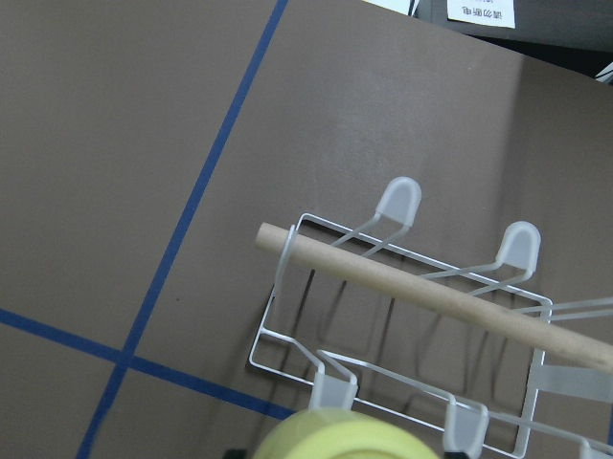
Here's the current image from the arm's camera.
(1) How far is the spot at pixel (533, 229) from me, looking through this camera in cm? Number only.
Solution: 23.3
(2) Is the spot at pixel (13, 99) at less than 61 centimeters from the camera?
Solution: yes
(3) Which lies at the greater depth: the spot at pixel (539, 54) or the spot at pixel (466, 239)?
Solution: spot at pixel (539, 54)
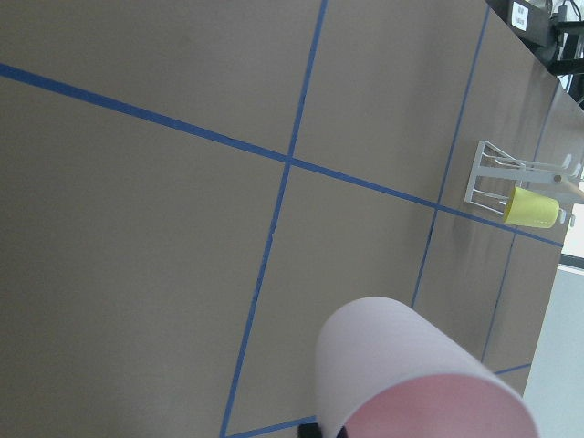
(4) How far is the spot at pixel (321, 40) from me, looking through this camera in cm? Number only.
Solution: 57.1
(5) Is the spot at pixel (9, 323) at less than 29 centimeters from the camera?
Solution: no
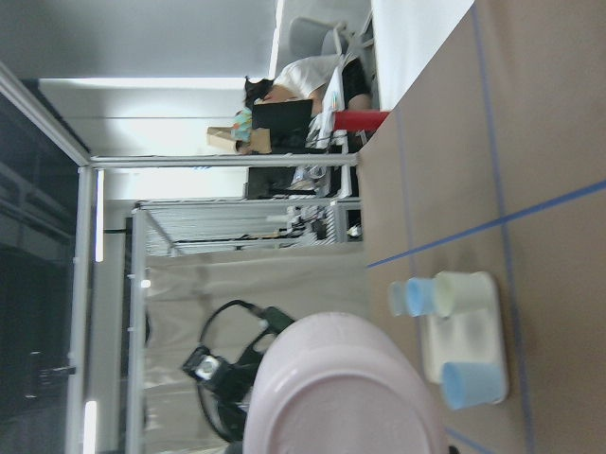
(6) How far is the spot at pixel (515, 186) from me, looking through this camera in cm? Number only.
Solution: 69.2
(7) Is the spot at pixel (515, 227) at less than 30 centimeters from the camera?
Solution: no
